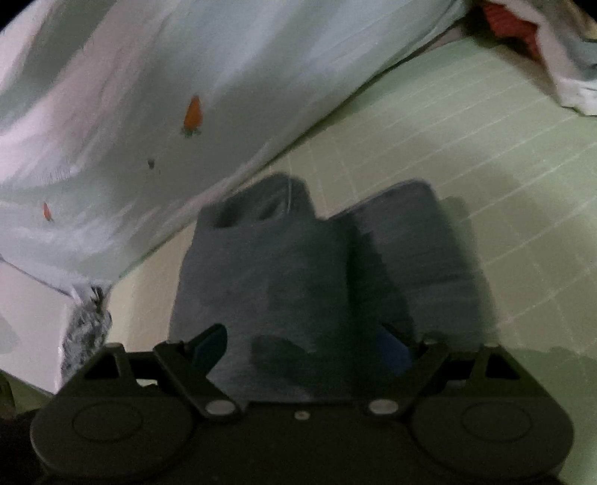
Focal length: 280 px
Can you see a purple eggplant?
No
i need the depth for the bed at (148, 111)
A rough figure will do. Answer in a sentence. If something is missing from the image, reply "skip".
I'd estimate 311 mm.
